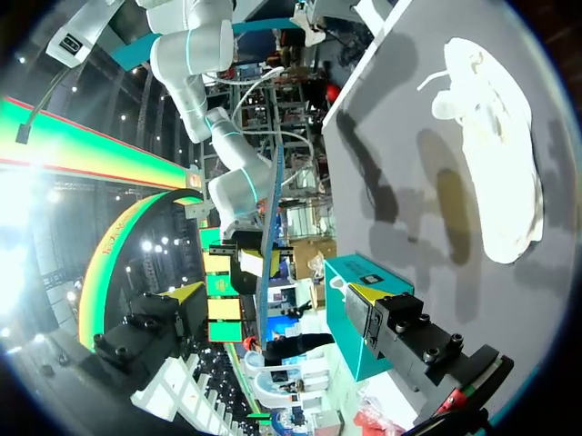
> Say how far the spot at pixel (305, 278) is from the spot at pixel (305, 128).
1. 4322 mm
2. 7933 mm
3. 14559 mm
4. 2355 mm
4
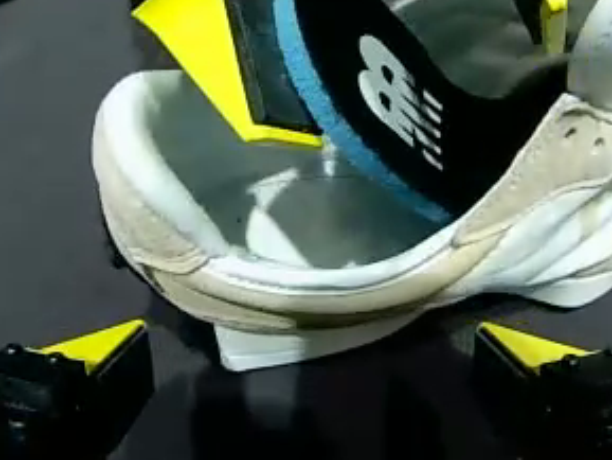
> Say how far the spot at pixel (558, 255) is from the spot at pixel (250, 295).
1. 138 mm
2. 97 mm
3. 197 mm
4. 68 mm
2
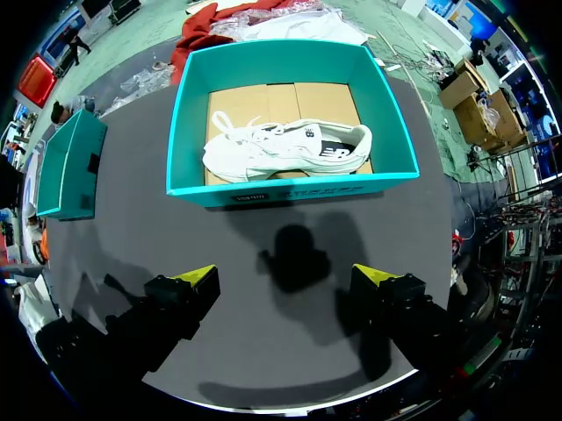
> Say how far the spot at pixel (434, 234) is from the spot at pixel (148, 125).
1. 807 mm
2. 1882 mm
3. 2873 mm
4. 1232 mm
1
